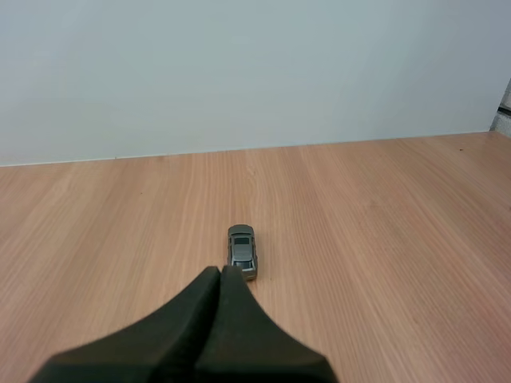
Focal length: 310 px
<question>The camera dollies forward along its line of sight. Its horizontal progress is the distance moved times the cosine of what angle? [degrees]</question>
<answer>34</answer>
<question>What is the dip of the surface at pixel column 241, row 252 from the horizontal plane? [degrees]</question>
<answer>3</answer>
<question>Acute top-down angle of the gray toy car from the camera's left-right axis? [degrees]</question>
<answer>84</answer>
